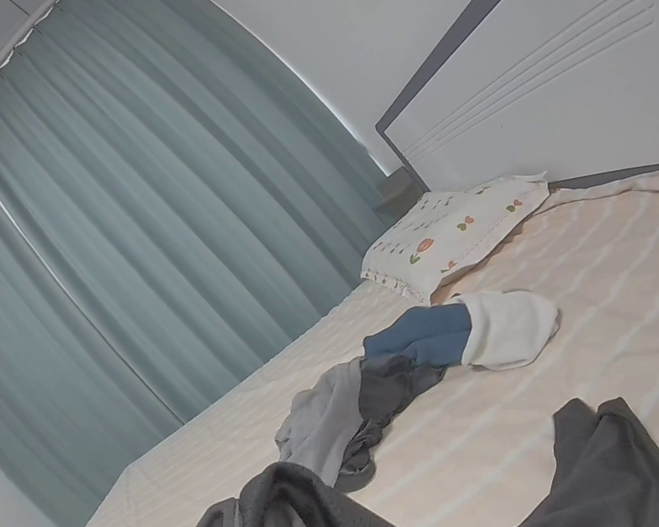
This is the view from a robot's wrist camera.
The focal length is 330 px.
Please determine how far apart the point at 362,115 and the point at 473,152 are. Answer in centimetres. That's roughly 63 cm.
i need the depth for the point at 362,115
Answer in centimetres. I'd say 146 cm.
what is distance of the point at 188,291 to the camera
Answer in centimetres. Around 159 cm.
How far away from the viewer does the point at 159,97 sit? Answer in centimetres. About 154 cm from the camera.
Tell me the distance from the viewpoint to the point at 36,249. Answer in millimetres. Somewhere near 1431 mm.
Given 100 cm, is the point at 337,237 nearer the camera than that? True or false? False.
